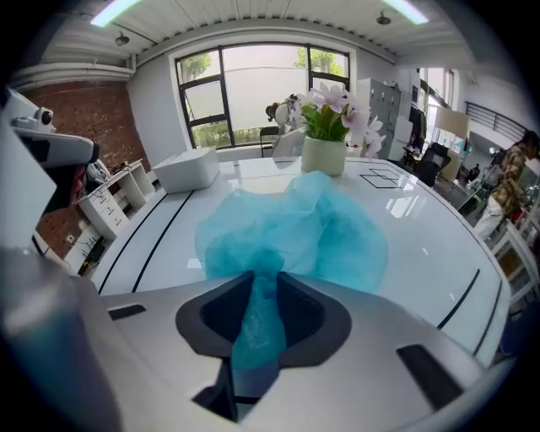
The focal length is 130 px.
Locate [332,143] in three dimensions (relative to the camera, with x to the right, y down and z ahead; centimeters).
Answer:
(13.8, -14.2, 23.5)

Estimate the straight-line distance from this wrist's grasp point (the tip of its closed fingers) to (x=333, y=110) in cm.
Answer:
26.8

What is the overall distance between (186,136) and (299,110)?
3.00m

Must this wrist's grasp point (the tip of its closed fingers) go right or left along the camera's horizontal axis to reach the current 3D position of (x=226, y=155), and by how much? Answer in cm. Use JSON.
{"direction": "left", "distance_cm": 87.1}

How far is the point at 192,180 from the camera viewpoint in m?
0.25

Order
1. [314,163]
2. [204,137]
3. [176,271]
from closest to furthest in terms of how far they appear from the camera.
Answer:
[176,271] < [314,163] < [204,137]

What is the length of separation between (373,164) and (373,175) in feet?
0.39

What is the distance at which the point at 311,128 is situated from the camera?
25.4 centimetres

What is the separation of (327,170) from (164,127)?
330.8cm

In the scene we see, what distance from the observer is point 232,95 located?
198.0 cm

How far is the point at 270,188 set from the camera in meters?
0.24

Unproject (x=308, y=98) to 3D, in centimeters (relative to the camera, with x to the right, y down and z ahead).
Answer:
(10.1, -27.4, 24.3)

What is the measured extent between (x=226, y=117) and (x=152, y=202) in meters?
2.81

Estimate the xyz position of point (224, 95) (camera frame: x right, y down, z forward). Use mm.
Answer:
(-846, -2280, 1942)

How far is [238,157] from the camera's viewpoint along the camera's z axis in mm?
2638

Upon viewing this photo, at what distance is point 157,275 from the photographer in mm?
114

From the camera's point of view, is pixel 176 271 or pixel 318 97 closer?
pixel 176 271

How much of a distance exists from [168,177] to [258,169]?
219 mm

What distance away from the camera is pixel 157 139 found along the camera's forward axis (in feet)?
6.75

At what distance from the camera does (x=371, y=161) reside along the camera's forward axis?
1.216ft

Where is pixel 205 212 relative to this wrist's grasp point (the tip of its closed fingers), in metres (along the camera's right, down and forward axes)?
(-0.095, -0.051, 0.094)

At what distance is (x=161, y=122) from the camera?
74.16 inches

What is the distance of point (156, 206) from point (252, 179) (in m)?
0.23

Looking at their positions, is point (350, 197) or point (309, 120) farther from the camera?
point (309, 120)

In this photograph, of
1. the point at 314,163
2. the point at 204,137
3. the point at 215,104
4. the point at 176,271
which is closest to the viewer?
the point at 176,271
